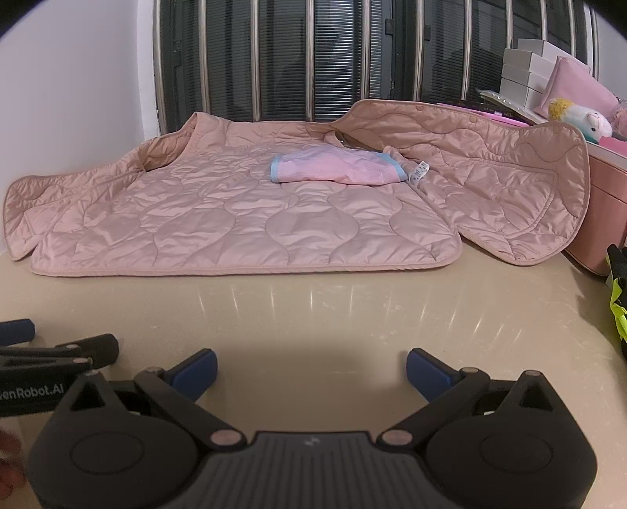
The point at (x=250, y=280) appears at a camera distance of 8.5 in.
Comparing the point at (x=162, y=201) with the point at (x=256, y=363), the object at greater depth is the point at (x=162, y=201).
Relative to the camera, the point at (x=323, y=38) sits at a depth of 20.4 in.
Measured from the camera, the point at (x=511, y=125) is 13.6 in away.
From the viewpoint of this photo, the point at (x=515, y=358) is 6.0 in away.
